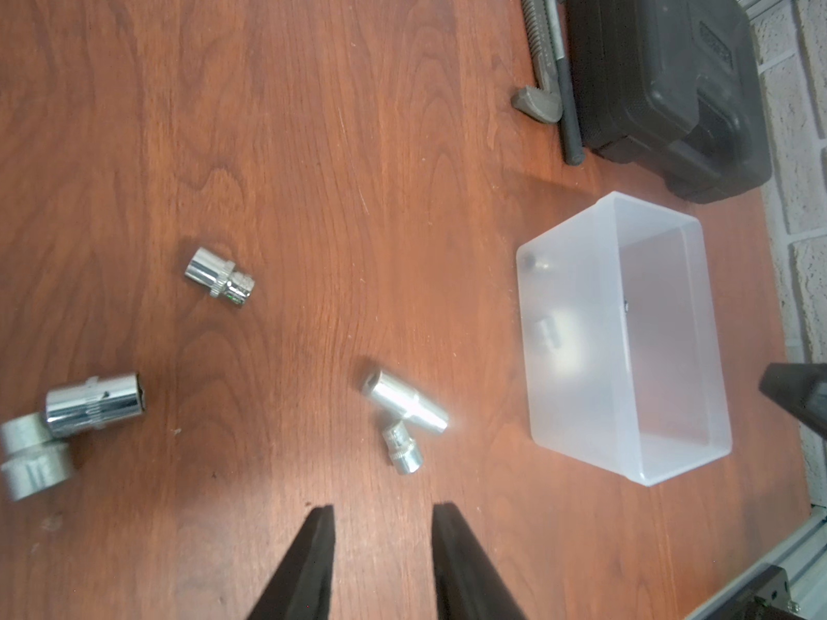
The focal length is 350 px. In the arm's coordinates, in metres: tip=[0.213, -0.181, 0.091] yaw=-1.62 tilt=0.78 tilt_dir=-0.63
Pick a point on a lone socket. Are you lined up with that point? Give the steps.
Lone socket: pixel (219, 280)
Where the gripper would land, going straight down: (306, 456)
Error right in the picture ≈ -0.043 m
Error up in the picture ≈ 0.073 m
Picture right, in the arm's axes = (cos(yaw), sin(yaw)) = (cos(-1.62), sin(-1.62)) = (-0.049, -0.999)
Picture up, in the arm's axes = (-sin(yaw), cos(yaw)) = (0.999, -0.049)
Move = error right * picture right + error up * picture up = -0.043 * (-0.049, -0.999) + 0.073 * (0.999, -0.049) = (0.075, 0.039) m
Target = tip + move = (0.213, -0.181) + (0.075, 0.039) = (0.288, -0.142) m
Distance to move = sqrt(0.075^2 + 0.039^2) = 0.085 m
Lined up (within 0.02 m)? 0.085 >= 0.02, so no
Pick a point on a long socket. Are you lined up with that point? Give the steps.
Long socket: pixel (405, 401)
Where the gripper would land, going straight down: (306, 456)
Error right in the picture ≈ 0.048 m
Error up in the picture ≈ 0.023 m
Picture right, in the arm's axes = (cos(yaw), sin(yaw)) = (cos(-1.62), sin(-1.62)) = (-0.049, -0.999)
Picture up, in the arm's axes = (-sin(yaw), cos(yaw)) = (0.999, -0.049)
Move = error right * picture right + error up * picture up = 0.048 * (-0.049, -0.999) + 0.023 * (0.999, -0.049) = (0.021, -0.049) m
Target = tip + move = (0.213, -0.181) + (0.021, -0.049) = (0.234, -0.230) m
Distance to move = sqrt(0.021^2 + (-0.049)^2) = 0.053 m
Lined up (within 0.02 m)? 0.053 >= 0.02, so no
